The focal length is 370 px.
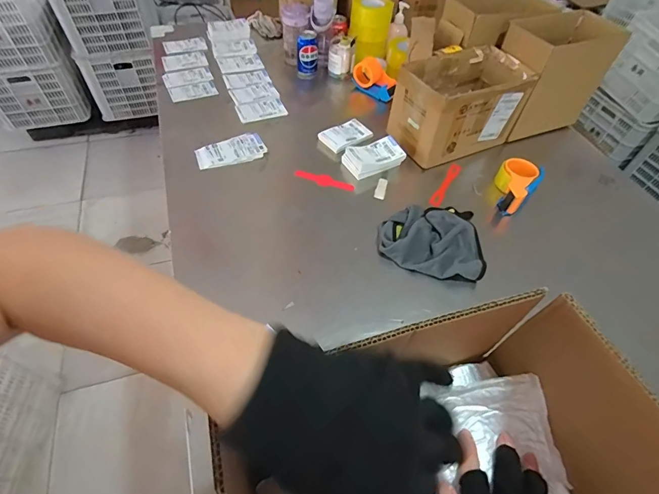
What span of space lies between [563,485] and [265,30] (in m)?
1.409

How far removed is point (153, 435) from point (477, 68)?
5.006ft

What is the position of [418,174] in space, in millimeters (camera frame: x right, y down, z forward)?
(242, -198, 1007)

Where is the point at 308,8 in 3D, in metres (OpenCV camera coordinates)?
(-0.061, -0.695, 1.076)

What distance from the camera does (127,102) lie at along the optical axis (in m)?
1.861

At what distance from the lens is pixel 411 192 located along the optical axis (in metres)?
0.995

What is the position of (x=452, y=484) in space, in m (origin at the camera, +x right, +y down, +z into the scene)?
(0.112, 0.216, 0.336)

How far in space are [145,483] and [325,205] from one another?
110.4 cm

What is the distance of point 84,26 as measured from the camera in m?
1.573

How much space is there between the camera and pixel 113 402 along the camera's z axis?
128.4 cm

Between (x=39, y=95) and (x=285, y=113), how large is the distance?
1458 millimetres

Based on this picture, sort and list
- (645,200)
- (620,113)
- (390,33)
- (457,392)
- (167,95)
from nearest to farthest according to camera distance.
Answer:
(457,392) → (645,200) → (167,95) → (390,33) → (620,113)

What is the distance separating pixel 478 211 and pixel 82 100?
6.288ft

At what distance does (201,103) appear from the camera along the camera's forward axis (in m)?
1.050

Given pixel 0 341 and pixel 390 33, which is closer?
pixel 0 341

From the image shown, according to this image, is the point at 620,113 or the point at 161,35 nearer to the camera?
the point at 161,35

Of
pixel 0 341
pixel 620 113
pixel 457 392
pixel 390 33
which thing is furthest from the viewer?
pixel 620 113

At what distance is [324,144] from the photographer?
0.972m

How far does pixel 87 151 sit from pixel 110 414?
1485mm

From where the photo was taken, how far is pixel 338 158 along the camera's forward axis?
0.955 m

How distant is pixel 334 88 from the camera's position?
1188mm

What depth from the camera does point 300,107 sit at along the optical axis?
121.9 cm

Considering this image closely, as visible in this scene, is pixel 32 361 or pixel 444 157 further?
pixel 32 361
